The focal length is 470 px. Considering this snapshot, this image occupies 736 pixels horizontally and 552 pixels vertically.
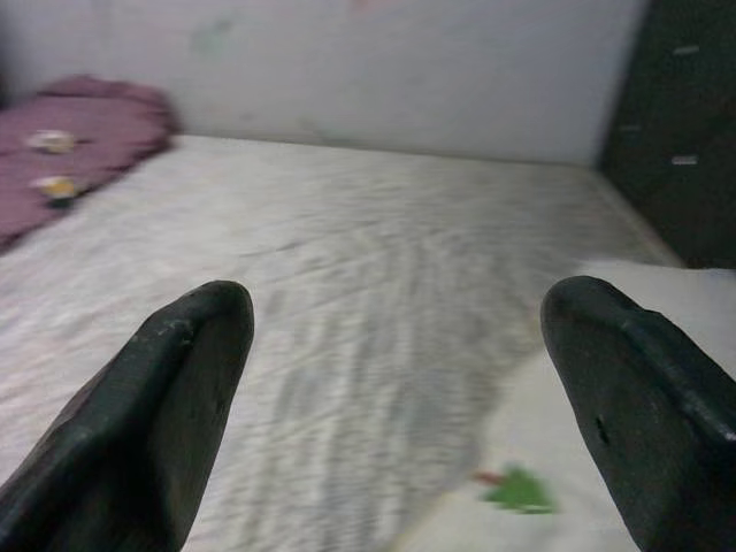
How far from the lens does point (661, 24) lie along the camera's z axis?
100.2cm

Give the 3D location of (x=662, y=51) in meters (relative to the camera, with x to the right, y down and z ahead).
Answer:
(0.625, -0.477, 0.987)

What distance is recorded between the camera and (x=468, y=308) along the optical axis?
73.1 cm

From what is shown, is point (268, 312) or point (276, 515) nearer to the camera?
point (276, 515)

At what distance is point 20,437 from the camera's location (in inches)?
19.59

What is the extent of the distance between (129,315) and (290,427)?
32.3 cm

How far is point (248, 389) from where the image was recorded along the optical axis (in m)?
0.566

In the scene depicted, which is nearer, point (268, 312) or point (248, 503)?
point (248, 503)

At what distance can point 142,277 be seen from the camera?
2.511ft

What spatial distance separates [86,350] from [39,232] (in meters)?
0.405

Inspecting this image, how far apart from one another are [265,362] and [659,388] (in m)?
0.579

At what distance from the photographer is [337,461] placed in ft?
1.600

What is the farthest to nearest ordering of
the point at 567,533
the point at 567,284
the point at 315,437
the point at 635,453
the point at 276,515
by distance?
the point at 315,437
the point at 276,515
the point at 567,533
the point at 567,284
the point at 635,453

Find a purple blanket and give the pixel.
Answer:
(81,128)

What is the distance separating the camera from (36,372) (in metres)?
0.579

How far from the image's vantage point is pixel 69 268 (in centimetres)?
78.1

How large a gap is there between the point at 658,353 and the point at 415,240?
849 millimetres

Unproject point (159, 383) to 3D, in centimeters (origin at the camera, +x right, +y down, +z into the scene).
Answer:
(-2.8, 1.4, 6.2)
